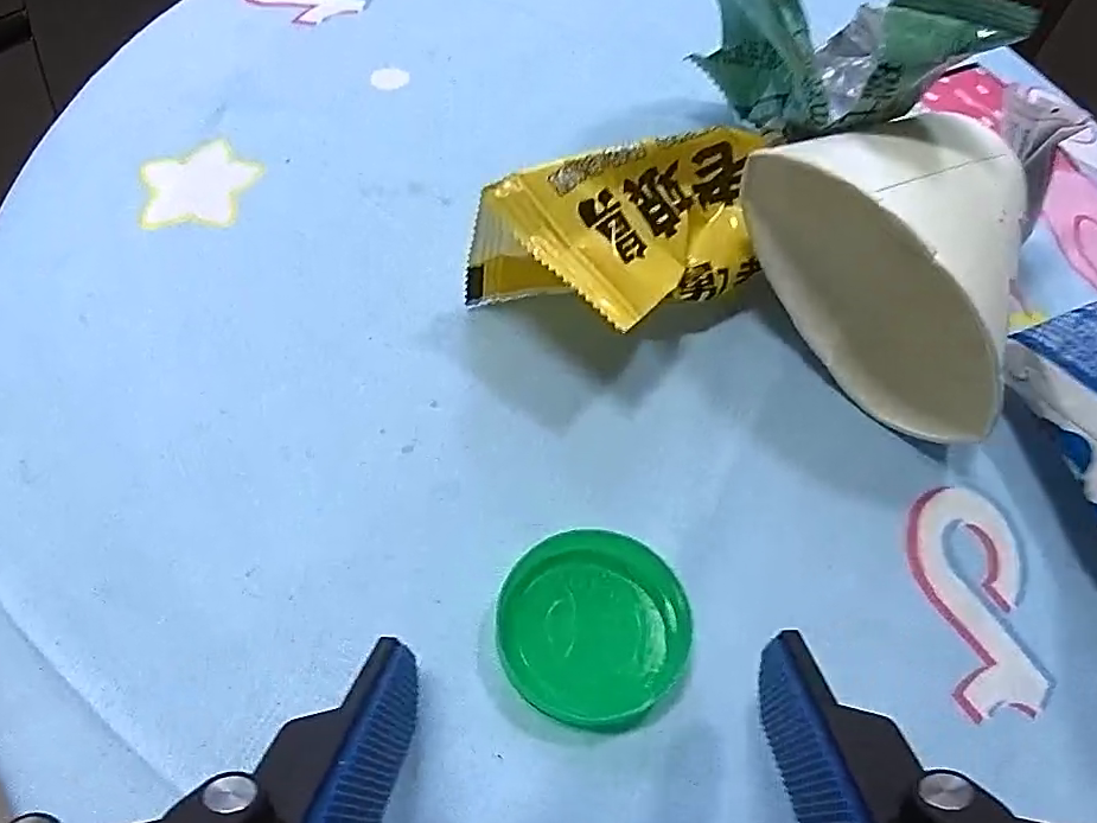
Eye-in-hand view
Q1. Does nudging the green wrapper @ <792, 37> on its left side, as the camera sees it, move it farther or closer, relative to the green bottle cap @ <593, 648>?
A1. farther

Q2. For the white paper cup to have a larger x coordinate than the yellow wrapper @ <614, 227>, which way must the x-axis increase across the image: left or right?
A2. right

Q3. In pixel coordinates, is x of the white paper cup minus x of the yellow wrapper @ <614, 227> negative or positive?
A3. positive

Q4. Rotate this picture by 180°. Which side is the green wrapper @ <792, 37> on relative to the green bottle cap @ <593, 648>, right or left?
A4. left

